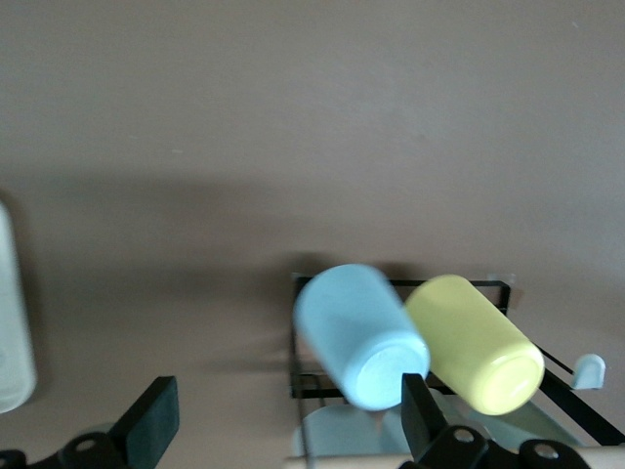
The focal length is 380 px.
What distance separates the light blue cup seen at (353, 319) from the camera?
0.255m.

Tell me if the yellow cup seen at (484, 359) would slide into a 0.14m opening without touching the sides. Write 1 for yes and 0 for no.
1

